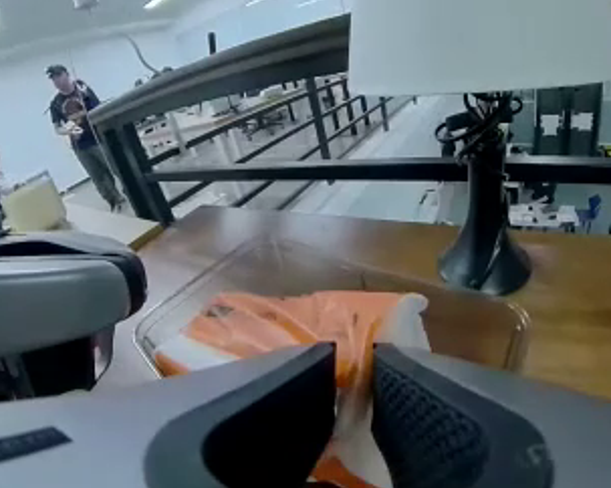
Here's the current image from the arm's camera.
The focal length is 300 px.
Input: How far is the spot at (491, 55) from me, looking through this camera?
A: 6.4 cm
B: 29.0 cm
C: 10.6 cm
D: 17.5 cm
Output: C
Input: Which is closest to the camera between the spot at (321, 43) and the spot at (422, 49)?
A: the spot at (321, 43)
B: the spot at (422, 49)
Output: B
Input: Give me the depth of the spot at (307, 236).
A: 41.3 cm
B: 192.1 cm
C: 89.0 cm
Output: A
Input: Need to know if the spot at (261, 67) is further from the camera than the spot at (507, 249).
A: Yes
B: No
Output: A
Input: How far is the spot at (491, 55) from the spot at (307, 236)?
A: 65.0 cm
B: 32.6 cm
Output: B
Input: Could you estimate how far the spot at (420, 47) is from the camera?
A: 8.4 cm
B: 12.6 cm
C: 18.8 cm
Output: B
